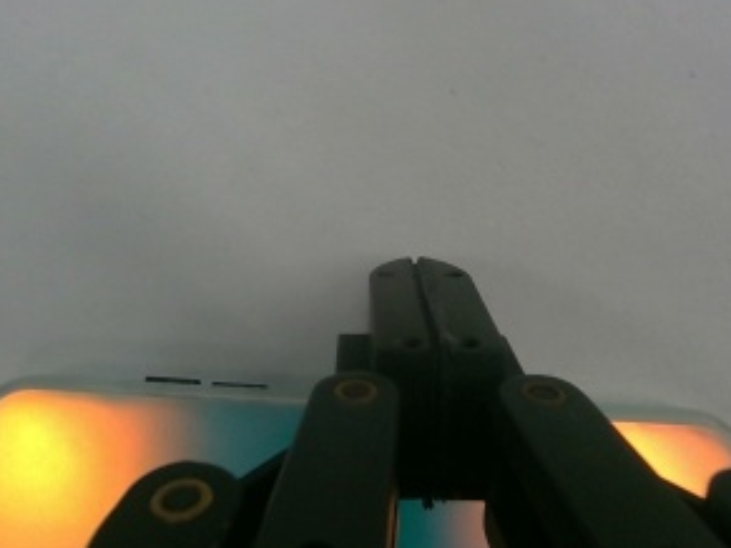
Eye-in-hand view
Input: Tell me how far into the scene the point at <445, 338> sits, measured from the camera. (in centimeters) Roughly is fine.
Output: That's 8 centimeters.
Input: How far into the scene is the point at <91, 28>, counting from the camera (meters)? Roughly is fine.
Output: Roughly 0.12 meters from the viewpoint.
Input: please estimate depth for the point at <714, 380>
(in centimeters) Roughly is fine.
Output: It's 11 centimeters away.
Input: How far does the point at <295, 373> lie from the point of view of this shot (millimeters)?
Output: It's 110 millimeters away.
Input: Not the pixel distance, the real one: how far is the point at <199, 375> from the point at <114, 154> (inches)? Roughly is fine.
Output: About 2 inches, straight-line.
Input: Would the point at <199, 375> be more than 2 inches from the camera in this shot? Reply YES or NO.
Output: YES
